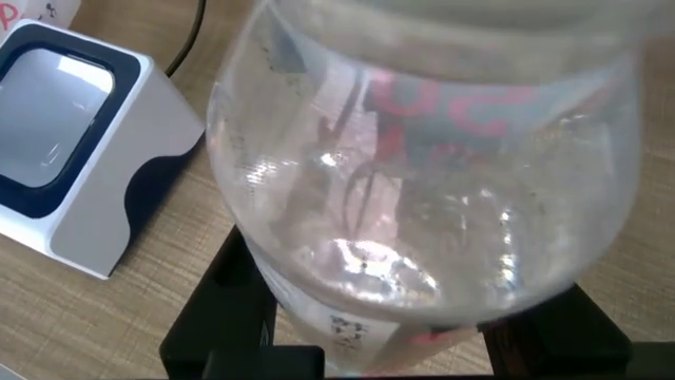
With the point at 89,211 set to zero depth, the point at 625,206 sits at 0.043 meters.
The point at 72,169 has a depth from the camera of 0.155 meters.
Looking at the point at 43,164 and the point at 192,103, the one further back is the point at 192,103.
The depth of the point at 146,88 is 0.166 meters.
